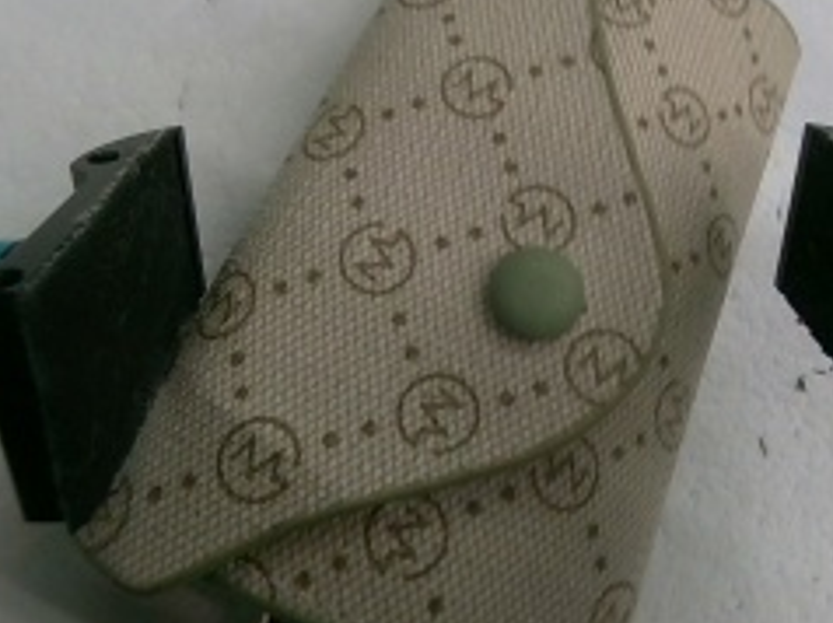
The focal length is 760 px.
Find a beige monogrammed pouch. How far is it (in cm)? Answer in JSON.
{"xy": [397, 467], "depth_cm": 7.9}
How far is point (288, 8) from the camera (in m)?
0.121
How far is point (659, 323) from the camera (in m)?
0.088
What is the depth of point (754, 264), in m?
0.123
